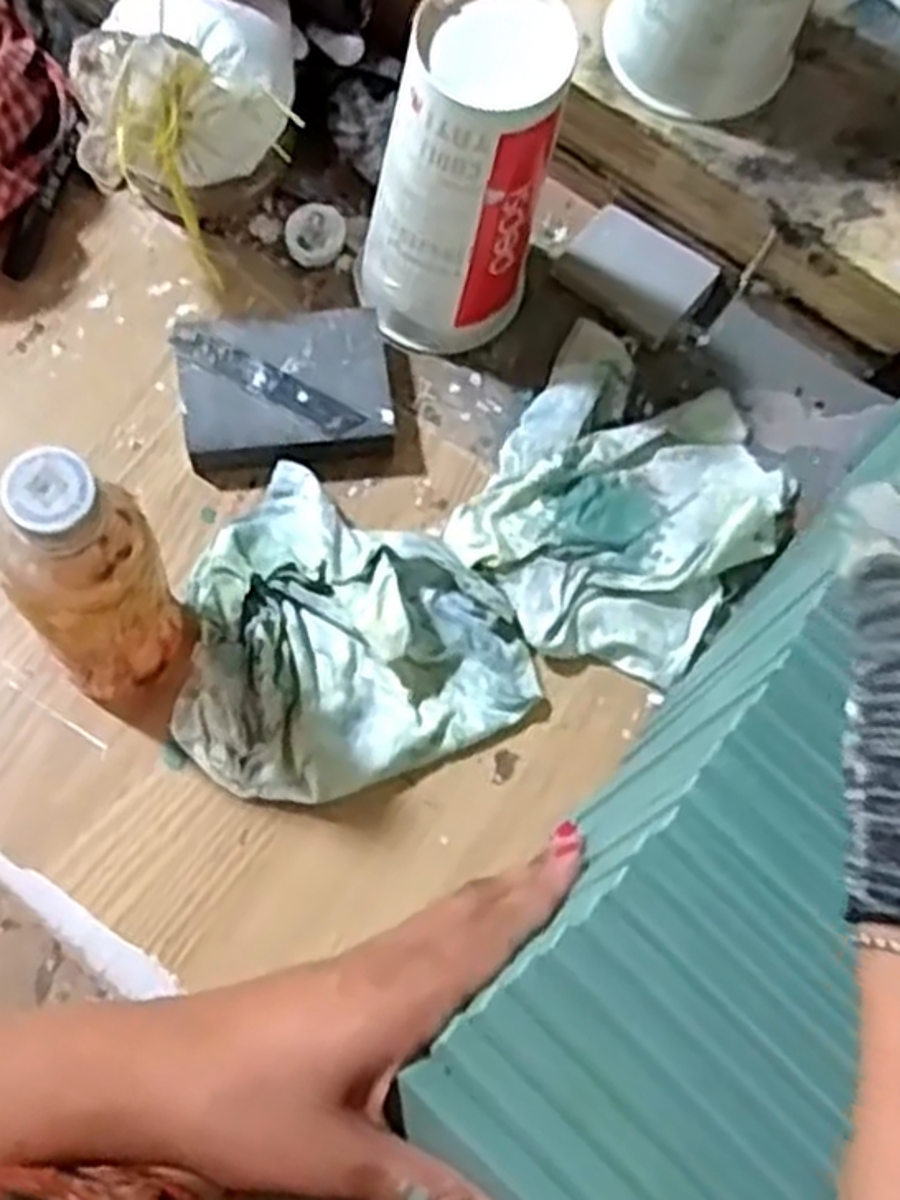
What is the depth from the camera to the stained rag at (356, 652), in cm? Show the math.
Opposite edges: (174, 703), (543, 701)
True span across the view ≈ 16.0 cm
Span in pixels = sqrt((543 - 174)^2 + (703 - 701)^2) = 369 px
Focal length ≈ 1120 px
Depth = focal length * true span / span in pixels = 1120 * 16.0 / 369 = 48.6 cm
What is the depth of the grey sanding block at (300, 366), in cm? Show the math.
Opposite edges: (180, 400), (390, 376)
True span across the view ≈ 9.9 cm
Span in pixels = sqrt((390 - 180)^2 + (400 - 376)^2) = 211 px
Depth = focal length * true span / span in pixels = 1120 * 9.9 / 211 = 52.5 cm
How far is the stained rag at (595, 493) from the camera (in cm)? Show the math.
Opposite edges: (716, 389), (540, 656)
True span across the view ≈ 14.7 cm
Span in pixels = sqrt((716 - 540)^2 + (656 - 389)^2) = 320 px
Depth = focal length * true span / span in pixels = 1120 * 14.7 / 320 = 51.5 cm
